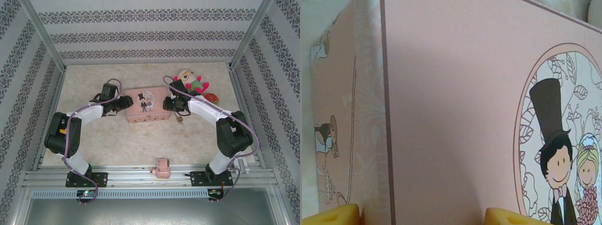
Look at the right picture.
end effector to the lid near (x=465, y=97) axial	1.6 cm
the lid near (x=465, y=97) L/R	right
